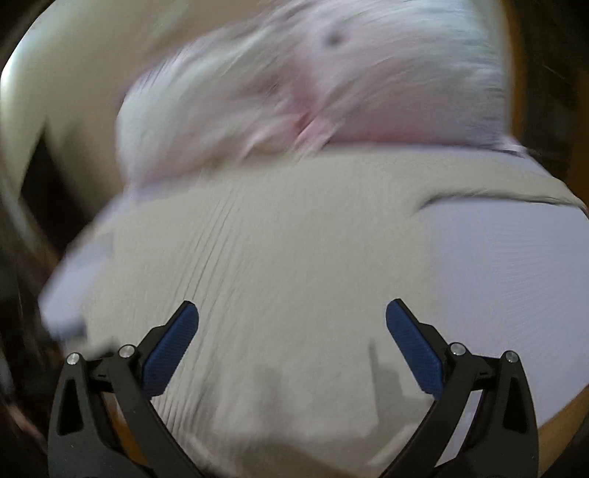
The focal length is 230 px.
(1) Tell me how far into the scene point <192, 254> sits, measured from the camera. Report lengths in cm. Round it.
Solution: 27 cm
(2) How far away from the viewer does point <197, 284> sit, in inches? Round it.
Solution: 9 in
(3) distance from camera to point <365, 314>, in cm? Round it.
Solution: 16 cm
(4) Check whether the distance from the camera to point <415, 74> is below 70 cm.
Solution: yes
